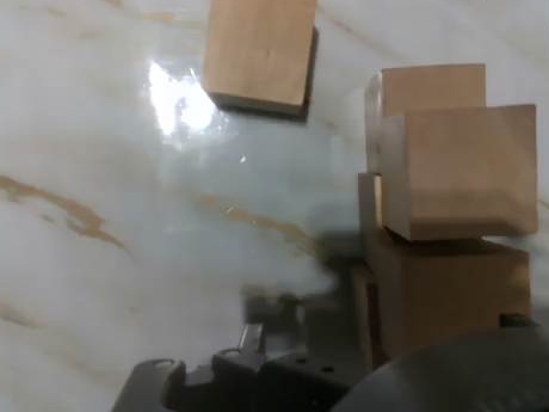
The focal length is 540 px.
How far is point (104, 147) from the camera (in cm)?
35.1
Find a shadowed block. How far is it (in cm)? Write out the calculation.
Position in the image: (458, 153)
Edge pixels: (384, 177), (536, 169)
Span in the image = sqrt((536 - 384)**2 + (177 - 169)**2) = 152 px
True span ~ 7.4 cm
Distance = focal length * true span / span in the image = 540 * 7.4 / 152 = 26.3 cm
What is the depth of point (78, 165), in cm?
35.1
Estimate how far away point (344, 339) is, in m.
0.372
